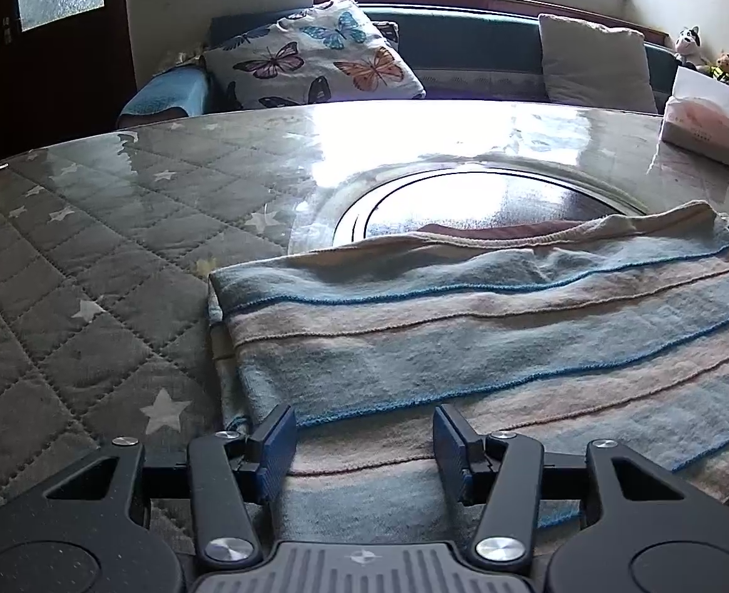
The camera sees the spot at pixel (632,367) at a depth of 0.20 meters.
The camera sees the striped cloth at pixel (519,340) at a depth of 0.21 meters.
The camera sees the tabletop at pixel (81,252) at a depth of 0.28 meters.
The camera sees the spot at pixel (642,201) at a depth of 0.36 meters.
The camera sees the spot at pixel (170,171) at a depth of 0.39 meters.
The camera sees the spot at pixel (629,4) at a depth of 2.21 meters.
